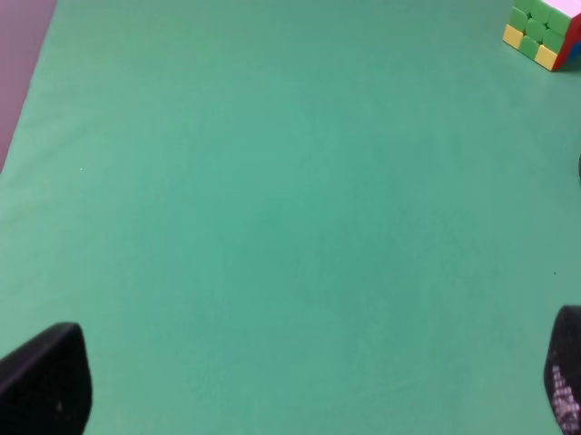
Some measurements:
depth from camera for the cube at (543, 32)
Approximately 45.3 centimetres.

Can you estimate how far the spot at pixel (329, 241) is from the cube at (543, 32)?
Around 25.1 centimetres, point to point.

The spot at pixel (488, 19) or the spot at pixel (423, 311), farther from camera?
The spot at pixel (488, 19) lies farther out.

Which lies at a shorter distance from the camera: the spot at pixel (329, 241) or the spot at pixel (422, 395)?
Looks like the spot at pixel (422, 395).

